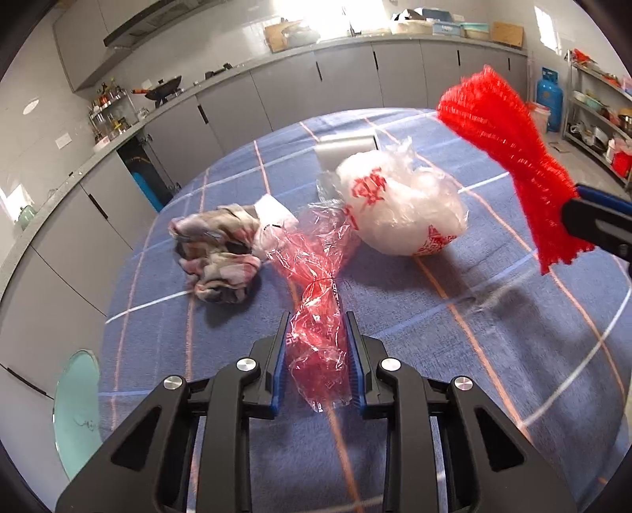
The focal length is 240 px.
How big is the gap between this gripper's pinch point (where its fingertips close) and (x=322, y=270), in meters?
0.03

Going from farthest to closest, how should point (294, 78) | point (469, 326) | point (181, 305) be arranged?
point (294, 78), point (181, 305), point (469, 326)

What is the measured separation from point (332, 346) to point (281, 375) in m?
0.03

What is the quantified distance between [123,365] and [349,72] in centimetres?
183.8

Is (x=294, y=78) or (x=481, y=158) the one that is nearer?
(x=481, y=158)

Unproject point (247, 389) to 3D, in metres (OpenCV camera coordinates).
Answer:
(-0.023, 0.043, 0.070)

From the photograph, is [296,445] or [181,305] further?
[181,305]

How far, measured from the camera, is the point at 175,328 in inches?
6.77

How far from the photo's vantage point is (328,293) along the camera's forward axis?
0.12 m

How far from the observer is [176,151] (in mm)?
1386

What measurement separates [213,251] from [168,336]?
8.6 cm

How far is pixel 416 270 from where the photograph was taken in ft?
0.52

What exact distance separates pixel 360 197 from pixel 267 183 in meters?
0.18

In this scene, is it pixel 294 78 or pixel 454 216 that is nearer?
pixel 454 216

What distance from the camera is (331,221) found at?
151 mm

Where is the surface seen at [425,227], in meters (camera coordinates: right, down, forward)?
(0.060, -0.018, 0.124)

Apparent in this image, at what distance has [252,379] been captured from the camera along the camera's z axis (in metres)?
0.07

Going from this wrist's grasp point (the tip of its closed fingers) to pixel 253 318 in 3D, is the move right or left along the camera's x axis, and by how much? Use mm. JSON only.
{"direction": "left", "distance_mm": 44}

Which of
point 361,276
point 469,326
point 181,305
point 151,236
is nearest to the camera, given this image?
point 469,326

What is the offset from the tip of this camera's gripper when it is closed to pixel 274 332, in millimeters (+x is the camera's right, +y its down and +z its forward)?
(-27, 14, 24)

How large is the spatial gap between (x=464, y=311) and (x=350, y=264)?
8.7cm

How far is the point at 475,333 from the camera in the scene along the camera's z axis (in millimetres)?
117

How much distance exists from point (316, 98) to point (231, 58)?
2.868 feet

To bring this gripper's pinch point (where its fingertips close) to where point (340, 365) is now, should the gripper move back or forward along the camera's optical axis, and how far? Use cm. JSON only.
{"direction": "back", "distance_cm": 3.1}

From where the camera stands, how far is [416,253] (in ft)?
0.47

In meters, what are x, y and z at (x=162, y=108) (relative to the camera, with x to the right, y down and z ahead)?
(-1.015, -0.995, 1.137)

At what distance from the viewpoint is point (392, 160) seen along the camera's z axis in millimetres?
139
